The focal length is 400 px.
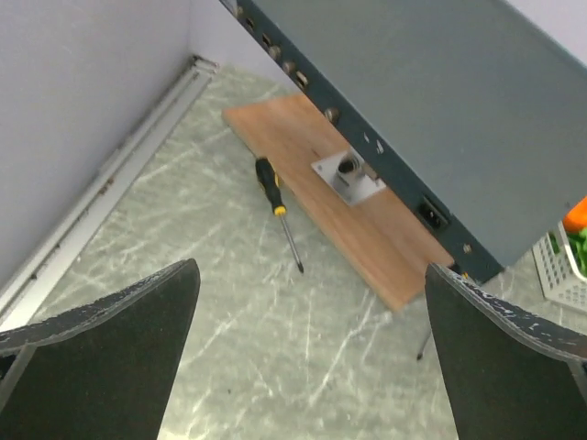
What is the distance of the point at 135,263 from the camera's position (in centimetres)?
49.4

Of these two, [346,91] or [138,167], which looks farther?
[138,167]

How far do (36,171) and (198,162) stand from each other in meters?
0.220

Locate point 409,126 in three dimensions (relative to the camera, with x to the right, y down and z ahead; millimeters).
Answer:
(102, -82, 339)

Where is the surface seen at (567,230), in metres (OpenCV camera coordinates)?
(0.500, 0.019, 0.678)

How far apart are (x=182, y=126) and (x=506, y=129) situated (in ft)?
1.621

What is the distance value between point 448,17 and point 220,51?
0.487 metres

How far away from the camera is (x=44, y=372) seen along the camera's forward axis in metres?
0.072

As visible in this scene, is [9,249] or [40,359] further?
[9,249]

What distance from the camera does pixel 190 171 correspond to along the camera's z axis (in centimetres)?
60.8

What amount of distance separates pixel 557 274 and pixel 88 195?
73.2cm

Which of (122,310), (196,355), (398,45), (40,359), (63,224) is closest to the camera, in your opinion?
(40,359)

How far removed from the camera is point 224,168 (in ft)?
2.067

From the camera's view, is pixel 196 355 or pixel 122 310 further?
pixel 196 355

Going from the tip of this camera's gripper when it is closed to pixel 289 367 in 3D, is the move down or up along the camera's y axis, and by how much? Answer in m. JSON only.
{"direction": "down", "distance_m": 0.154}

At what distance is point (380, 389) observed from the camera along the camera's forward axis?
1.556 ft

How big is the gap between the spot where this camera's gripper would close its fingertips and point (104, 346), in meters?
0.077

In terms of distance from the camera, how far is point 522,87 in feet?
1.250

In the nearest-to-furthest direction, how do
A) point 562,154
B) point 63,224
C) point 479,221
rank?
point 479,221 < point 562,154 < point 63,224

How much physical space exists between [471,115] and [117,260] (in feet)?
1.394

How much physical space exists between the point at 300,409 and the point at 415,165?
296 millimetres

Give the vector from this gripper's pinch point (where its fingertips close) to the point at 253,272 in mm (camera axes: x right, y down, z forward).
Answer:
(-58, 51, 380)

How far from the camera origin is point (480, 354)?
3.60 inches

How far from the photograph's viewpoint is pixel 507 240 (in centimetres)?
29.3

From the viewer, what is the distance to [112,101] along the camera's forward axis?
56.0 cm

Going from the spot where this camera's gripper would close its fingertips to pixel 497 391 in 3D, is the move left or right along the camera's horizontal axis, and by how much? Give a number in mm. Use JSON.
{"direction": "right", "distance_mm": 38}

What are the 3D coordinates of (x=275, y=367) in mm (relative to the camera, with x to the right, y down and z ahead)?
(-20, 170, 459)
